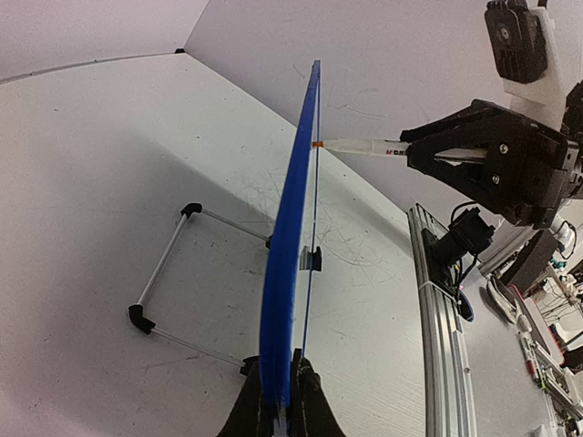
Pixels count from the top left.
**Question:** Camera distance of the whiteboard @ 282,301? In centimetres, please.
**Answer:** Somewhere near 5.6 centimetres.

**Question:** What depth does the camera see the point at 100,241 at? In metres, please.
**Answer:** Estimated at 0.244 metres.

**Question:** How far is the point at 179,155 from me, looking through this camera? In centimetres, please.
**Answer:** Roughly 39.7 centimetres.

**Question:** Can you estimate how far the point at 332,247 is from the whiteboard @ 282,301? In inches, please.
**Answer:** It's about 15.6 inches.

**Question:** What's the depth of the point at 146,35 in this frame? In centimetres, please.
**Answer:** I'd say 55.5 centimetres.

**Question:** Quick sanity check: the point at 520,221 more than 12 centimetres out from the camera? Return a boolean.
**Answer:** True

